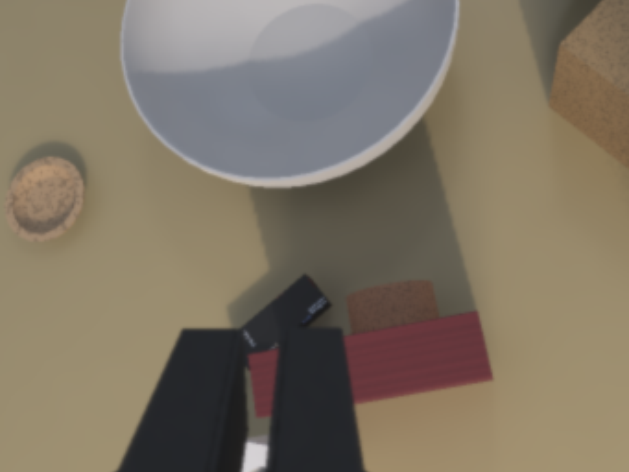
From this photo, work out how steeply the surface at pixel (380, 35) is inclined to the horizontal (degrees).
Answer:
25
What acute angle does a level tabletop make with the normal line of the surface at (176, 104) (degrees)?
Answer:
42
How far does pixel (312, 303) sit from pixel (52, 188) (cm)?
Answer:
17.9
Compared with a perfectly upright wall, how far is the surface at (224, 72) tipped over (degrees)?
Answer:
65
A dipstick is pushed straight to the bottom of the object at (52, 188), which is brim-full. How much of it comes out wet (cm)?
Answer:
0.6
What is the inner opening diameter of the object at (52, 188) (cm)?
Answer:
4.2
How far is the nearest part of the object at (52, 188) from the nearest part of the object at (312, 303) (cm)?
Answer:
11.9
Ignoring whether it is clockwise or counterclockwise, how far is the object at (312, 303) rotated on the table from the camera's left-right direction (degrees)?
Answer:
38
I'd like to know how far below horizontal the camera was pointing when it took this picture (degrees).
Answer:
72
